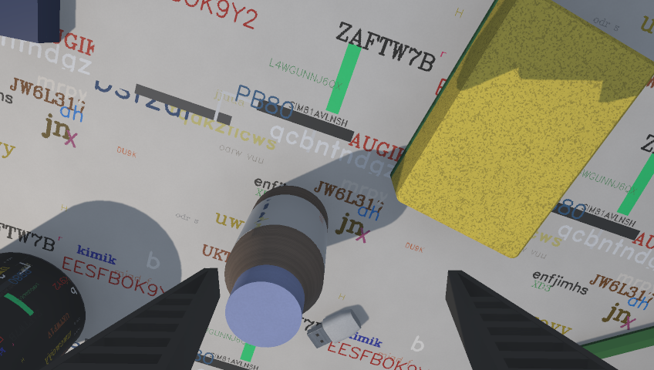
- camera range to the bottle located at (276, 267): 18.5 cm
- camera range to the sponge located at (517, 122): 20.4 cm
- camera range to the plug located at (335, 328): 27.5 cm
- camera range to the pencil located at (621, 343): 27.2 cm
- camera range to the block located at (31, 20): 21.5 cm
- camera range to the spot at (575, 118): 20.3 cm
